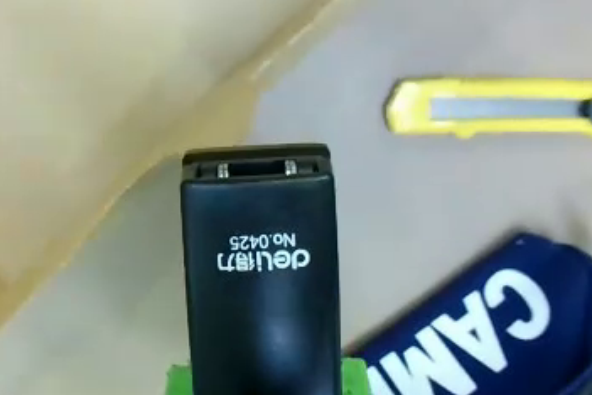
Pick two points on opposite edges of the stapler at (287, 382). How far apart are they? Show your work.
Real size ≈ 2.7 cm
Edges: (192, 386), (342, 381)
Size in the image = √((342 - 192)² + (386 - 381)²) = 150 px
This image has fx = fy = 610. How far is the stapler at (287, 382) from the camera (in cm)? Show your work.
Distance from the camera = focal length · real size / size in the image = 610 · 2.7 / 150 = 11.0 cm
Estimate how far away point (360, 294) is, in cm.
27.7
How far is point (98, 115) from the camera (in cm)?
23.7
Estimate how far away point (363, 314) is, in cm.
28.0
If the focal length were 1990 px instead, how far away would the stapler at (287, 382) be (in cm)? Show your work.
Distance from the camera = focal length · real size / size in the image = 1990 · 2.7 / 150 = 35.8 cm
